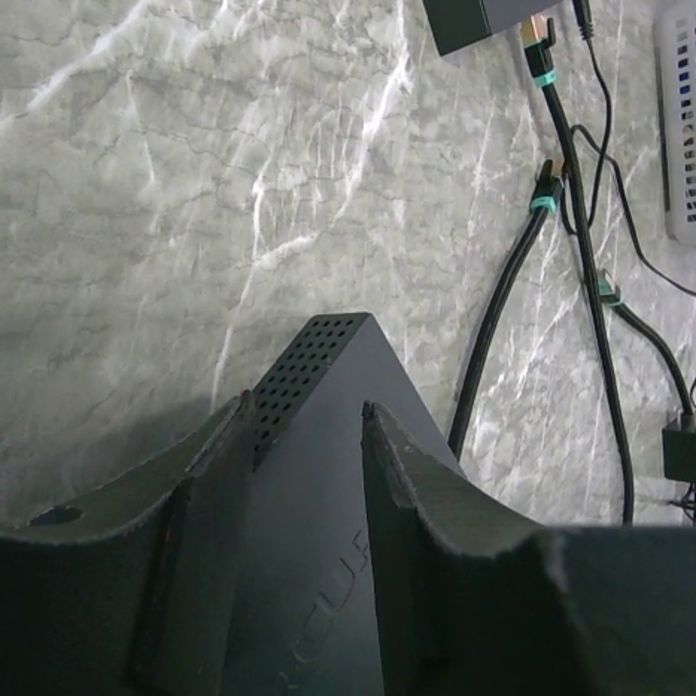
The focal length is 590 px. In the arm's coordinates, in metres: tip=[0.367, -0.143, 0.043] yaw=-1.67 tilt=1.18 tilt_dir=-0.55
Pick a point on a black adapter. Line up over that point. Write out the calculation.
Black adapter: at (692, 435)
Where the gripper would land: (276, 410)
Offset right in the picture ~ 0.439 m
Offset up in the picture ~ -0.022 m
Picture right, in the arm's axes = (cos(yaw), sin(yaw)) = (cos(-1.67), sin(-1.67)) = (-0.099, -0.995)
Picture up, in the arm's axes = (-sin(yaw), cos(yaw)) = (0.995, -0.099)
Move = offset right * picture right + offset up * picture up = 0.439 * (-0.099, -0.995) + (-0.022) * (0.995, -0.099) = (-0.065, -0.435) m
Goal = tip + move = (0.367, -0.143) + (-0.065, -0.435) = (0.302, -0.578) m
Length of the move = sqrt((-0.065)**2 + (-0.435)**2) = 0.440 m
Already lined up (within 0.02 m)? 0.440 >= 0.02, so no
